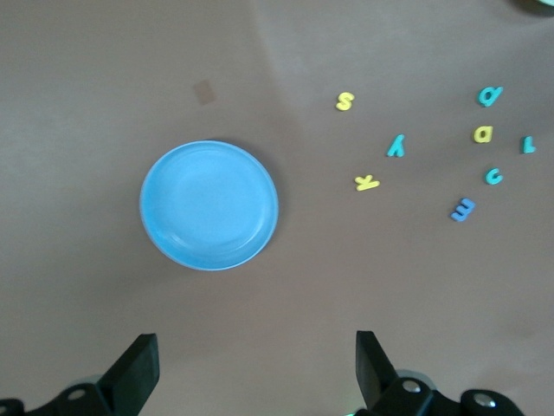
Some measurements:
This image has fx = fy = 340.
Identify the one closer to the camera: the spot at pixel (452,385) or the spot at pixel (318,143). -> spot at pixel (318,143)
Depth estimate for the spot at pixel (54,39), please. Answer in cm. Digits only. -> 43.4
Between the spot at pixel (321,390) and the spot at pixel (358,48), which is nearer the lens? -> spot at pixel (358,48)
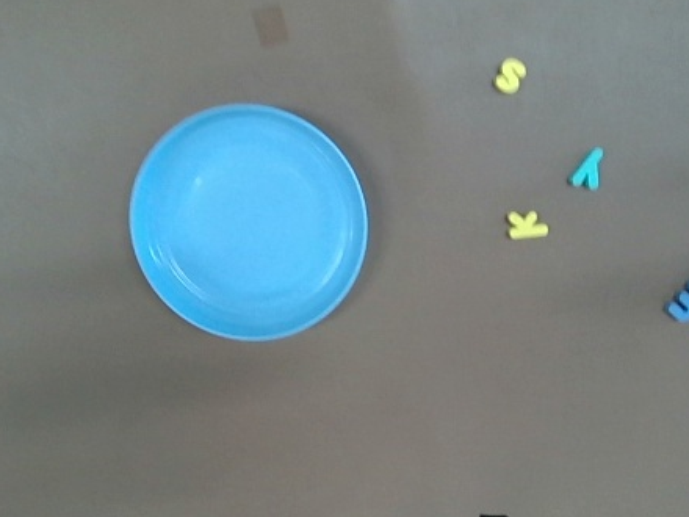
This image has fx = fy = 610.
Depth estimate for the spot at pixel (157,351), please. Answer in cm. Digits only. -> 55.3
